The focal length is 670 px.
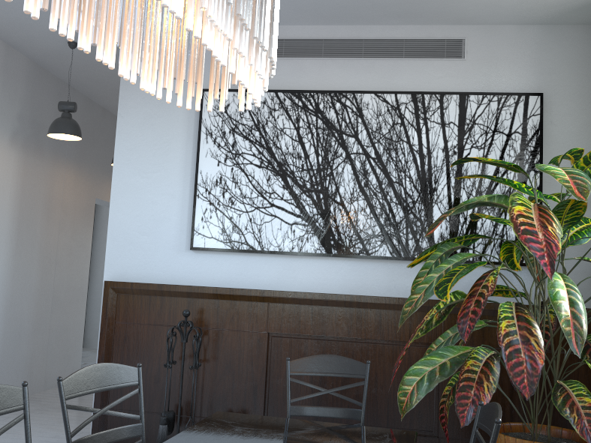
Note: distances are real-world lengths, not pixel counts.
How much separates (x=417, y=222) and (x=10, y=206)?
12.4ft

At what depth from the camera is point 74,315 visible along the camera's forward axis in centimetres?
765

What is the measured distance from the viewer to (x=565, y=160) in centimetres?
489

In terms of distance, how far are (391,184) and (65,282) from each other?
418 cm

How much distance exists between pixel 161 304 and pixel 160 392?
65cm

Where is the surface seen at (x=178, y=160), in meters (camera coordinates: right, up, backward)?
(-0.93, 0.49, -5.23)

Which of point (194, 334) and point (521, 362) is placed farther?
point (194, 334)

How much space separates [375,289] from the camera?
16.3ft

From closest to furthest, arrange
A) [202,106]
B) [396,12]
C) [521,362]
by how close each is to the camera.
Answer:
1. [521,362]
2. [396,12]
3. [202,106]

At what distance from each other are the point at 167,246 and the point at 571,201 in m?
3.00

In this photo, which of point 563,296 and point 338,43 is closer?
point 563,296

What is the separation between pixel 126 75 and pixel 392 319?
3852mm

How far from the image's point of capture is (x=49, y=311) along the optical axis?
7.04 metres

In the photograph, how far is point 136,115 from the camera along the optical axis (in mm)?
5307

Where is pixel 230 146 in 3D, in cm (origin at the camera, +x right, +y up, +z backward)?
(-51, 58, -515)

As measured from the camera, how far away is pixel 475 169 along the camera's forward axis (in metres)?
4.92

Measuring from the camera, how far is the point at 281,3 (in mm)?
4811

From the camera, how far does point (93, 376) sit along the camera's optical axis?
2448 mm

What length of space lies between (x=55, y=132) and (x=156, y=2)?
459 centimetres

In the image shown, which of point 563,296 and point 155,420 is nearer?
point 563,296

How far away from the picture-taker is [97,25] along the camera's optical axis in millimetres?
1226

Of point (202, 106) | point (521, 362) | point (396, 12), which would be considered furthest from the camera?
point (202, 106)

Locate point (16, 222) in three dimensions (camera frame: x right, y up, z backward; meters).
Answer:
(-2.67, -0.01, -6.29)
